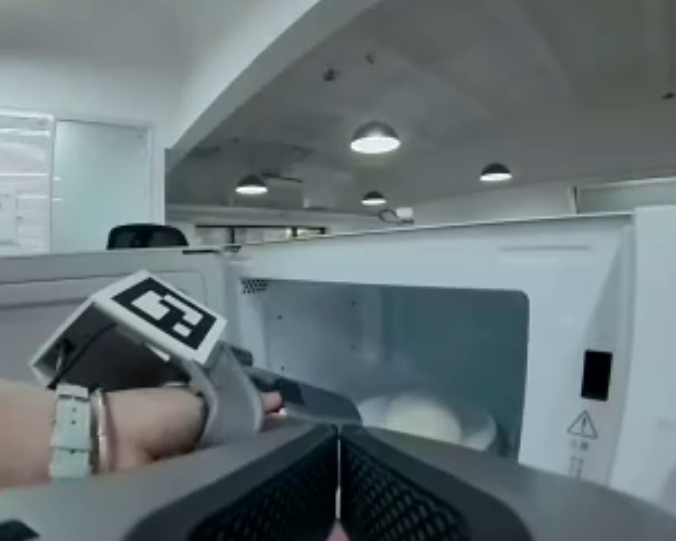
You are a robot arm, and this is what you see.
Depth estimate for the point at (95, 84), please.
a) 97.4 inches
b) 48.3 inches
a)
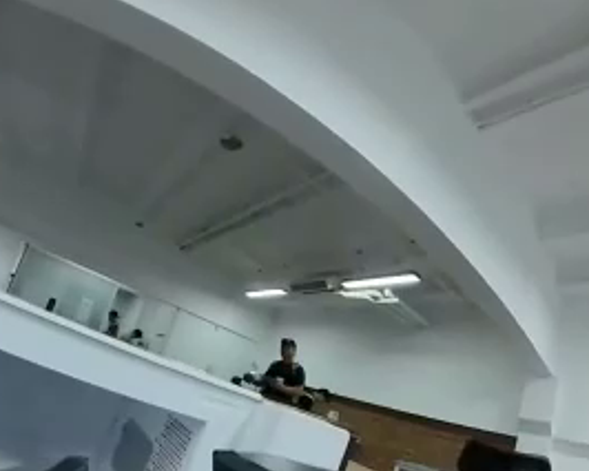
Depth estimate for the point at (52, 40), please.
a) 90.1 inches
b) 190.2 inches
a)
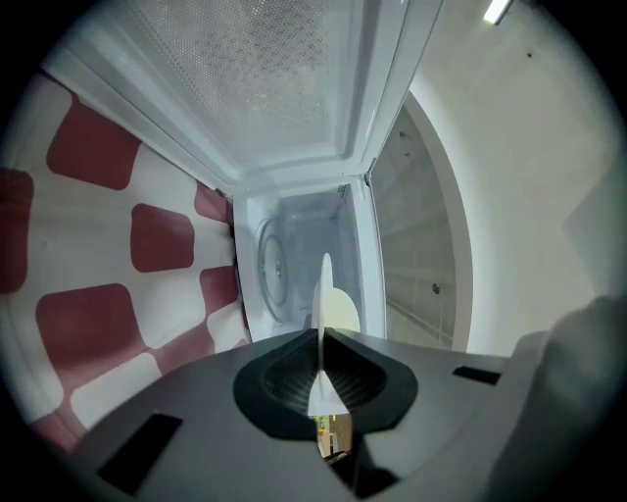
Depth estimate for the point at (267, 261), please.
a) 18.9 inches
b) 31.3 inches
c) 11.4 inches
c)
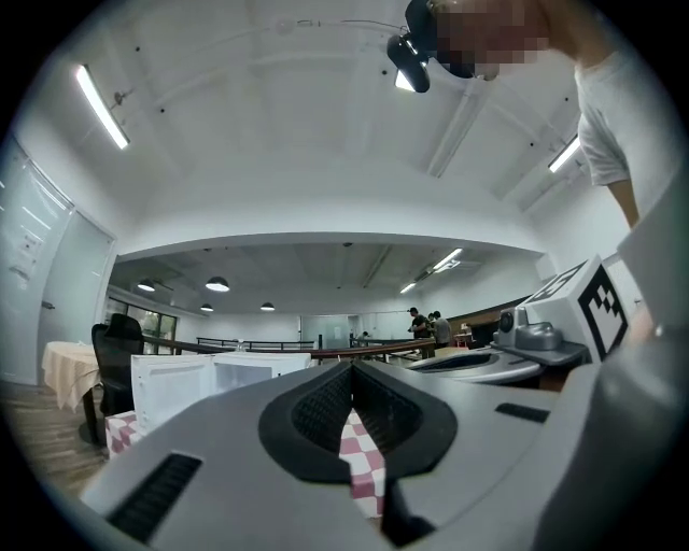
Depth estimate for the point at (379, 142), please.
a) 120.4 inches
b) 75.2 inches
b)
